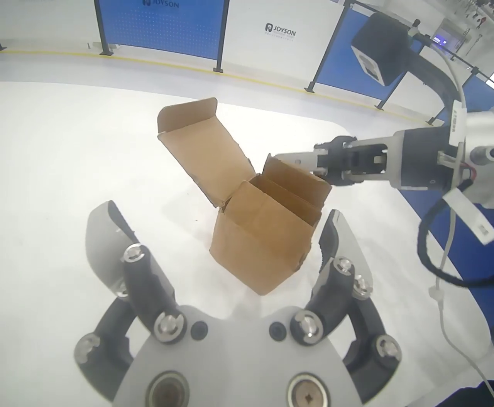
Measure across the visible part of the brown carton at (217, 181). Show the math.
Physical size ≈ 15.4 cm
Edges: (158, 136), (309, 251)
Apparent size = √((309 - 158)² + (251 - 136)²) = 190 px
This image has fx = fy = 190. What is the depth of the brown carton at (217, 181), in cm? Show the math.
Distance from the camera = focal length × physical size / apparent size = 190 × 15.4 / 190 = 15.4 cm
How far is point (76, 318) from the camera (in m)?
0.155
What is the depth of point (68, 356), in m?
0.138
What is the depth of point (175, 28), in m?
2.234
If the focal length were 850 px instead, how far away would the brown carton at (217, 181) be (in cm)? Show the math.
Distance from the camera = focal length × physical size / apparent size = 850 × 15.4 / 190 = 68.9 cm
